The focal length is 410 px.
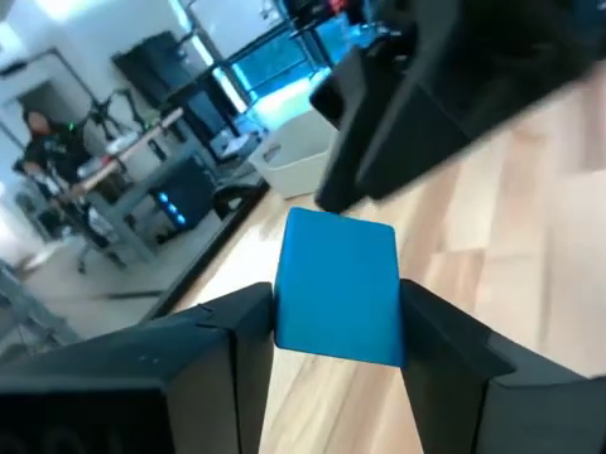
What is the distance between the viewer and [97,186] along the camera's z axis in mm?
3347

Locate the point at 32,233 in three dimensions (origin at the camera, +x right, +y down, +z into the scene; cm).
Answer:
(-265.1, 6.7, 390.6)

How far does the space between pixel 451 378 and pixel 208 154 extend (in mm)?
4414

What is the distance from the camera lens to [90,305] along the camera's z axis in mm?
3416

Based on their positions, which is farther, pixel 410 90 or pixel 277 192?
pixel 277 192

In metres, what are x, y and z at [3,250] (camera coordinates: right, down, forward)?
(-2.860, 0.222, 3.792)

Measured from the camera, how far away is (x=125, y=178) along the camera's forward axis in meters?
3.597

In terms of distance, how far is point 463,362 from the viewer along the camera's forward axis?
0.217 feet

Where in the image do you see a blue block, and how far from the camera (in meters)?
[338, 289], 0.097 meters

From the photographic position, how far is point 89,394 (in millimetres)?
35

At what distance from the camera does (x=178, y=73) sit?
442.4cm

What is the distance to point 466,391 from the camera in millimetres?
66

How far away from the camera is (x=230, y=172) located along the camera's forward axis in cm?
412.0

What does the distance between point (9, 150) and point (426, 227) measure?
14.620ft

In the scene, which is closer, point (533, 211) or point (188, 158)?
point (533, 211)

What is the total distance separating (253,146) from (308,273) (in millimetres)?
4253

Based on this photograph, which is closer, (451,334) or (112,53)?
(451,334)

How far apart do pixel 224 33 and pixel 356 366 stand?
4.936 metres
